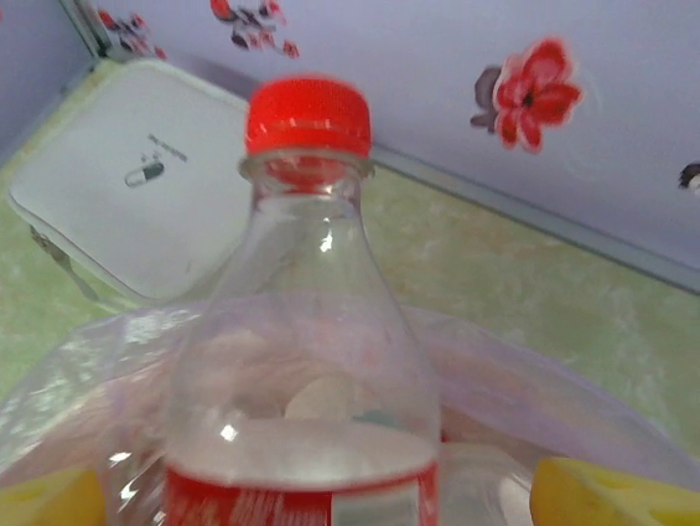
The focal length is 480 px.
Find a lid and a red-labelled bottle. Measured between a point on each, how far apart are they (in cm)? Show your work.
Lid: at (136, 189), depth ≈ 45.7 cm
Red-labelled bottle: at (305, 422), depth ≈ 9.2 cm
Gap in the image plane ≈ 20.6 cm
Depth gap = 45.7 − 9.2 = 36.5 cm
Straight-line distance = √(gap in the image plane² + depth gap²) = √(20.6² + 36.5²) = 41.9 cm
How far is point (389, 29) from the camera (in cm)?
43.9
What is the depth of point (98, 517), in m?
0.093
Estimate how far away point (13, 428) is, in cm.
15.1
